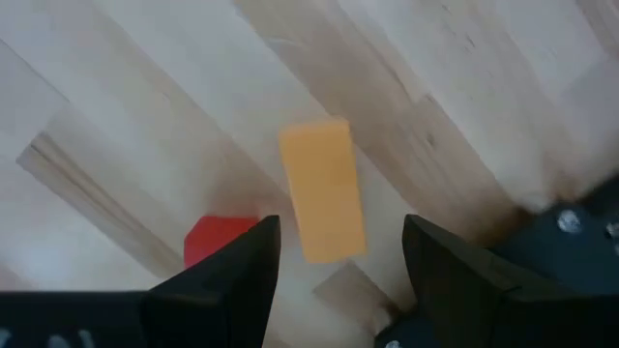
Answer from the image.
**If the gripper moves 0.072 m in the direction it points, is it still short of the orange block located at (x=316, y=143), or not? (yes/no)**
No.

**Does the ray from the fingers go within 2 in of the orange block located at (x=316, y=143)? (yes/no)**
Yes.

